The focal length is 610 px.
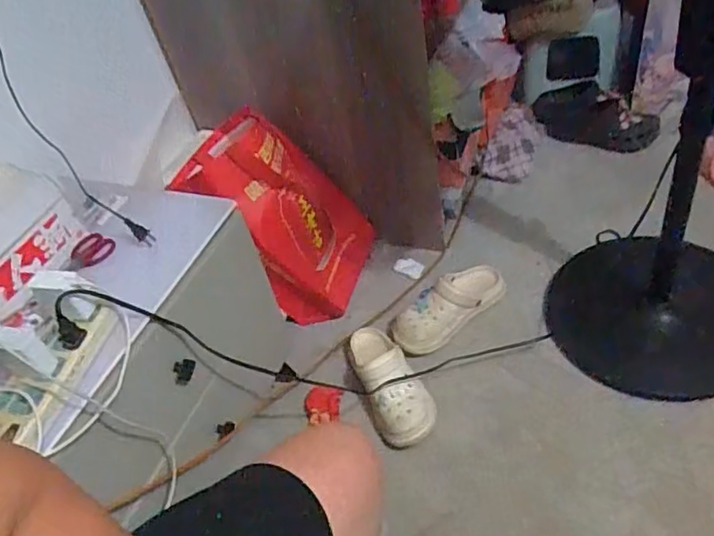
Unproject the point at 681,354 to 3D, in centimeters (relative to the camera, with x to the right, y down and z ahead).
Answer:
(57.1, 15.2, 107.5)

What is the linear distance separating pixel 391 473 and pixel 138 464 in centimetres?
44.1

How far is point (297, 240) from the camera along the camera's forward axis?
1197mm

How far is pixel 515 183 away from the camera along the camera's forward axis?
1.474 metres

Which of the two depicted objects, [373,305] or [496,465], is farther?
[373,305]

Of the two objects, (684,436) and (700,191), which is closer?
(684,436)

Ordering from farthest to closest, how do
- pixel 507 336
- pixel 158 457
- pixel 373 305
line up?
pixel 373 305
pixel 507 336
pixel 158 457

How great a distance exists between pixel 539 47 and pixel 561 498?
1016 mm

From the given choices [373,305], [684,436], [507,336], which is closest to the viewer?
[684,436]

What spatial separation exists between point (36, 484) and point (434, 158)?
0.966 m

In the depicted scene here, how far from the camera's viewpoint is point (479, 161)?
1.459 m

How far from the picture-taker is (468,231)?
1.421 m

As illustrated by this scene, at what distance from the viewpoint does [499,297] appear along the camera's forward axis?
1225mm

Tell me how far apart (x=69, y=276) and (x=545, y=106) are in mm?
1292

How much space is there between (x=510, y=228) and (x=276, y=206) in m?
0.587

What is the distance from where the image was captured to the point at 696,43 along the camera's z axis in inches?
32.82

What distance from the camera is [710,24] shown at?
809 millimetres

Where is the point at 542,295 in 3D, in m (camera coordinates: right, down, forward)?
(0.371, 0.054, 1.222)

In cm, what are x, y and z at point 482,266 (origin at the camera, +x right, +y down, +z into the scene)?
(26.5, -0.4, 128.8)

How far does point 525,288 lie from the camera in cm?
123.8

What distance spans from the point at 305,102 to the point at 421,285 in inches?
19.23

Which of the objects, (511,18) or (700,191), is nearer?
(700,191)

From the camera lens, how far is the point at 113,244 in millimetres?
859
